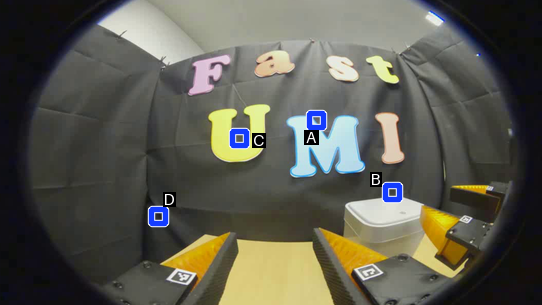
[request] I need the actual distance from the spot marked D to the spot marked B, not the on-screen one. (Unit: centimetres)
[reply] 149.0cm
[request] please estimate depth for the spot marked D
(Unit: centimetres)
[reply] 83.3cm
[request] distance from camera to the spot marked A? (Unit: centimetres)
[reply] 83.4cm
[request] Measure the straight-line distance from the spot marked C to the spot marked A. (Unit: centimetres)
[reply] 42.0cm
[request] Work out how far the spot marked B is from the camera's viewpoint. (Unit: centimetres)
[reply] 73.4cm
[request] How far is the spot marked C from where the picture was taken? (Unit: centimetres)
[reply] 84.9cm
